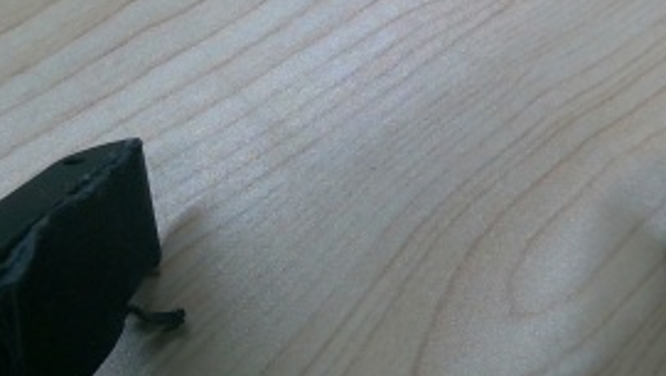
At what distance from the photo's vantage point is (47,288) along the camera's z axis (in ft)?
0.210

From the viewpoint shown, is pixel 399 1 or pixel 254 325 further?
pixel 399 1

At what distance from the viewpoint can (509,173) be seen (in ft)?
0.326

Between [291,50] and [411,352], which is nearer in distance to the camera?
[411,352]

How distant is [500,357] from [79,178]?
2.75 inches

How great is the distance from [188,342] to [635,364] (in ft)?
0.247

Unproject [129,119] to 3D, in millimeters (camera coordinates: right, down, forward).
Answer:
(-40, -14, 108)

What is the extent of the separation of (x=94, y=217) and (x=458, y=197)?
0.060 metres

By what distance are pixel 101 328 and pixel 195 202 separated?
3.2 cm

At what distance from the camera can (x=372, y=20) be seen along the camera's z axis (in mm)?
114

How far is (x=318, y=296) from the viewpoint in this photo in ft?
0.308

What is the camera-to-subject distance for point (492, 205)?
0.097 metres

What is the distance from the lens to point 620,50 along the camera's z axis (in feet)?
0.352

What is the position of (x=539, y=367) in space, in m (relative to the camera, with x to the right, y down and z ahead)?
(0.034, 0.030, 0.087)

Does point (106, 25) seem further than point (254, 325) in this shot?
Yes

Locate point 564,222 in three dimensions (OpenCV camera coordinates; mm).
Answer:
(43, 6, 95)

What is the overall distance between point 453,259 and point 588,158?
3.4 centimetres

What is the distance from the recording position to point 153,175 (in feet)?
0.341

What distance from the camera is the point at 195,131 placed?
4.20 inches

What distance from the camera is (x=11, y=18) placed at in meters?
0.119
